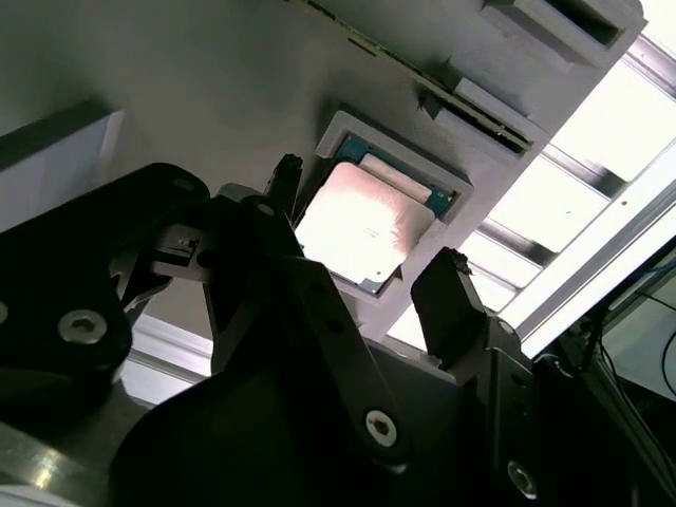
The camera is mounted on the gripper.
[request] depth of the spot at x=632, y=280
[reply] 93.4 cm
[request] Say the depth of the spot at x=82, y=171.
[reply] 14.8 cm
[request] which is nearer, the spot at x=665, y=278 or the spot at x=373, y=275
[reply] the spot at x=373, y=275
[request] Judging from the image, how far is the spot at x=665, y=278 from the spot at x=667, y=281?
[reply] 1.1 cm
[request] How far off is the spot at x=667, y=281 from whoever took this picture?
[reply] 103.5 cm
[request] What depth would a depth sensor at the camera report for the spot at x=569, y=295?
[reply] 20.0 cm
